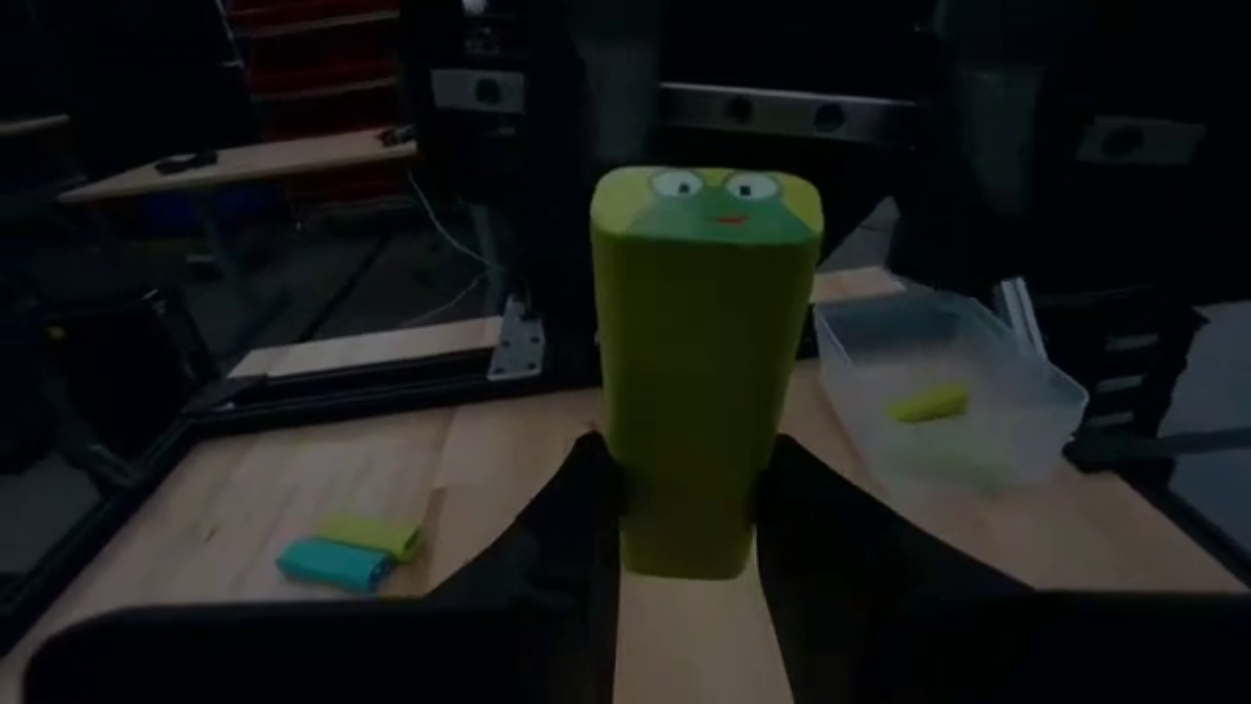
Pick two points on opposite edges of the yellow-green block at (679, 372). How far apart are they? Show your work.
Actual size ≈ 2.4 cm
Edge pixels: (604, 370), (787, 375)
Apparent size = √((787 − 604)² + (375 − 370)²) = 183 px
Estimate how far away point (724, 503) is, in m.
0.099
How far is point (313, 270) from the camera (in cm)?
337.8
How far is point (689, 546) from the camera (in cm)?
10.6
